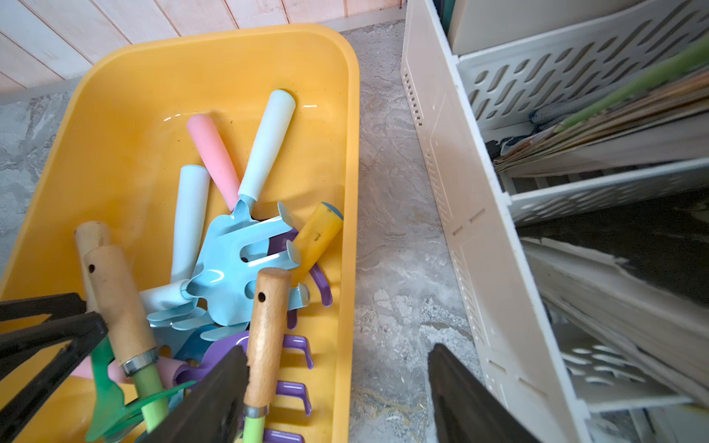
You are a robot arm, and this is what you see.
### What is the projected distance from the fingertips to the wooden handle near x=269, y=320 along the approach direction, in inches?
2.1 inches

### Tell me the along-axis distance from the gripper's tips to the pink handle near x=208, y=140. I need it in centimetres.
17.3 centimetres

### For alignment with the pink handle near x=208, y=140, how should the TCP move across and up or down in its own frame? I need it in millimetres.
125 millimetres left / 45 millimetres up

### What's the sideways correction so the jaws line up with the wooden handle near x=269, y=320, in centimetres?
4.7 centimetres left

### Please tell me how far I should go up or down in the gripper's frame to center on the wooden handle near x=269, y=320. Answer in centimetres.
3.9 centimetres down

